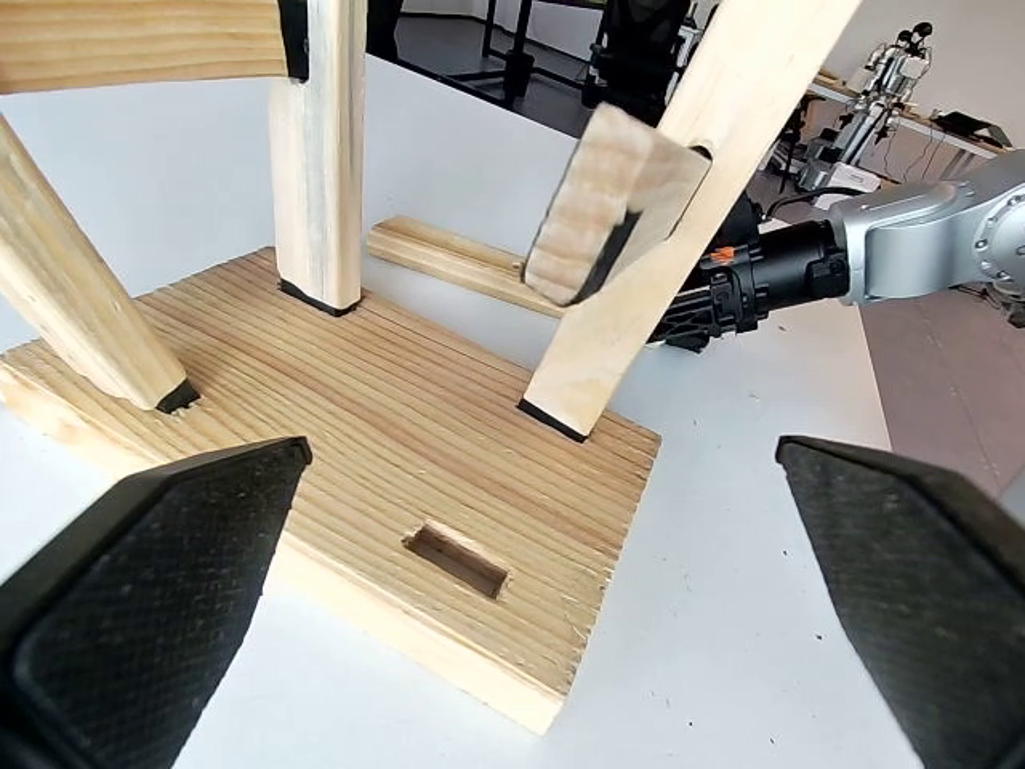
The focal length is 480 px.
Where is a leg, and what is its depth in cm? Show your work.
Pixel: (317, 112)
Edges: (273, 155), (361, 157)
Apparent size = sqrt((361 - 273)**2 + (157 - 155)**2) = 88 px
Real size ~ 3.6 cm
Depth = focal length * real size / apparent size = 480 * 3.6 / 88 = 19.6 cm
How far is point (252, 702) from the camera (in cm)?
14.3
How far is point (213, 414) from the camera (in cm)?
18.0
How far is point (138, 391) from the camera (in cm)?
16.6
